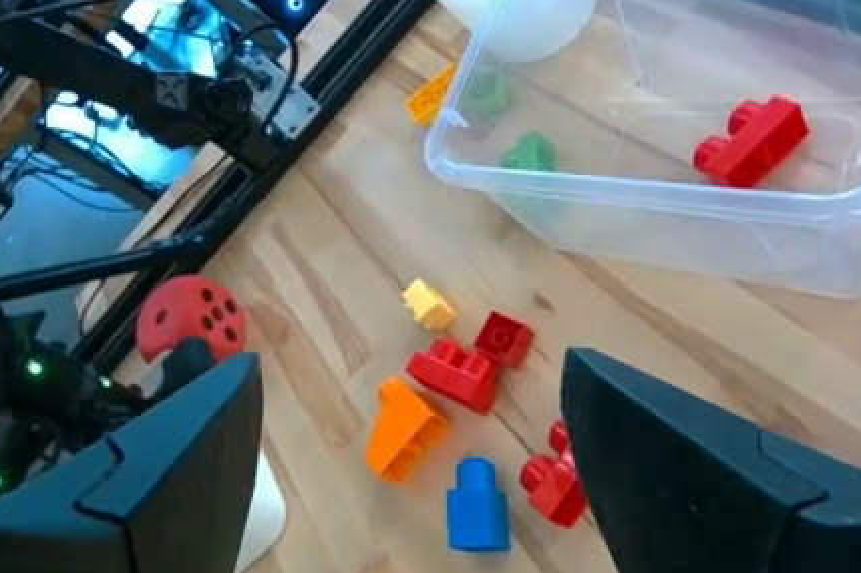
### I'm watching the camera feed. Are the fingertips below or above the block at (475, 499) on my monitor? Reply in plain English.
In the image, the fingertips are above the block at (475, 499).

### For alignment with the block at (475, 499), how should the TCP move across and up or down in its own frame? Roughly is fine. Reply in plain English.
The alignment correction needed for the block at (475, 499) in the tool frame is 3 inches right and 9 inches down.

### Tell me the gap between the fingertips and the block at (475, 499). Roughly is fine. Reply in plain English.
The gap between the jaw tips and the block at (475, 499) is about 14 inches.

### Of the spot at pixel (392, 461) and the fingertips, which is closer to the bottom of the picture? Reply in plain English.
The spot at pixel (392, 461) is nearer the bottom of the picture than the fingertips.

